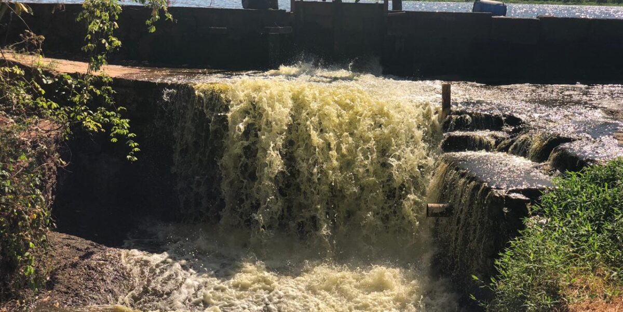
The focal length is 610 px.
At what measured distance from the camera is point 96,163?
11.3m

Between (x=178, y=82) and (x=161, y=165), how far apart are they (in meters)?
1.63

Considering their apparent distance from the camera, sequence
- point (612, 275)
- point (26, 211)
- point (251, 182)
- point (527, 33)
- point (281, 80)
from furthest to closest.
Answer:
point (527, 33) → point (281, 80) → point (251, 182) → point (26, 211) → point (612, 275)

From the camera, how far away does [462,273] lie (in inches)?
313

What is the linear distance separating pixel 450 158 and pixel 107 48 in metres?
5.21

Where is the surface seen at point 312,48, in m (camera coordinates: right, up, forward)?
(0.02, 2.95, 16.69)

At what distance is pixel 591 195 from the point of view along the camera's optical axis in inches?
261

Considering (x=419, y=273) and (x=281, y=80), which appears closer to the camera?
(x=419, y=273)

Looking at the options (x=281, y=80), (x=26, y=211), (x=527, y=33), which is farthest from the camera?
(x=527, y=33)

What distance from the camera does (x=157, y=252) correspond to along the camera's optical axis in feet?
31.3

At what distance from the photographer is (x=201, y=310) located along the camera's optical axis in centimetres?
796

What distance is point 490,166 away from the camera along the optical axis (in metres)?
8.45

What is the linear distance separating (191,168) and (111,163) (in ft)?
5.36

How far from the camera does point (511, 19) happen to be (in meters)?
15.8

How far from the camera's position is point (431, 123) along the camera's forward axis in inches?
405

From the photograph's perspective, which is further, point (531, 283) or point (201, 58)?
point (201, 58)

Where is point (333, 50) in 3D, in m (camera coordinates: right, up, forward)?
(0.60, 2.87, 16.53)

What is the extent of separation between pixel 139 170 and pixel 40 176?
351 centimetres

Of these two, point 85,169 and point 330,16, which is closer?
point 85,169

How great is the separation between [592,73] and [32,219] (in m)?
13.8

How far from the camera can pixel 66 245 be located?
895 cm

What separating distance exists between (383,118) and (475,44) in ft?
23.9

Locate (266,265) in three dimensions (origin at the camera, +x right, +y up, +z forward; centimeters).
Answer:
(-67, -162, 898)
